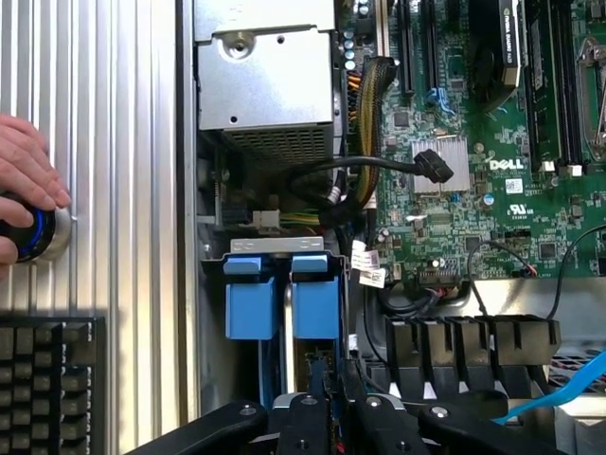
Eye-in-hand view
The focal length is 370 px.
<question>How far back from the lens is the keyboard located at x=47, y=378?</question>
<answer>It's roughly 309 millimeters from the lens.</answer>
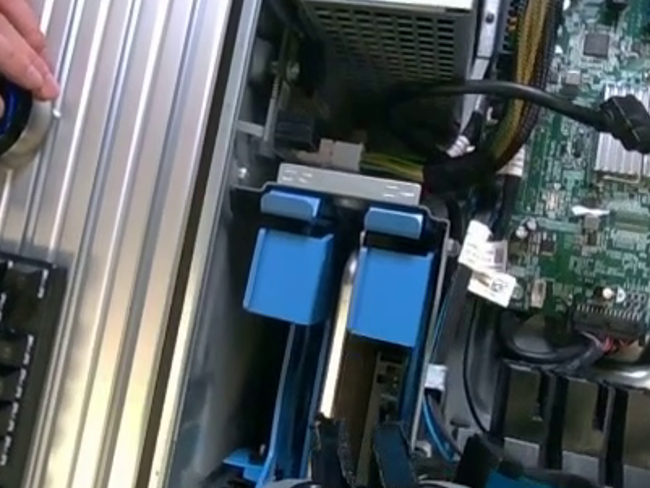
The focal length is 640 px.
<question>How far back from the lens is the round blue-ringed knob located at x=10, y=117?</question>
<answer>It's roughly 368 millimeters from the lens.</answer>
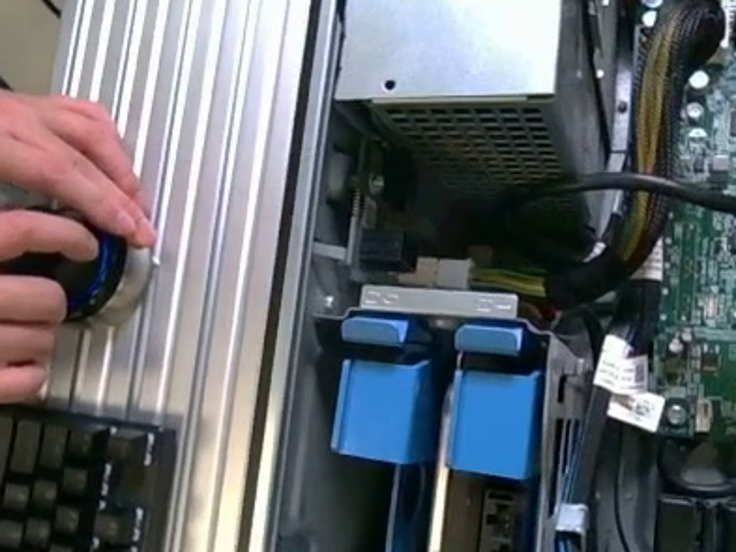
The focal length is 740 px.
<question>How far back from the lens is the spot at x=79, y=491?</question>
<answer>It's roughly 378 millimeters from the lens.</answer>
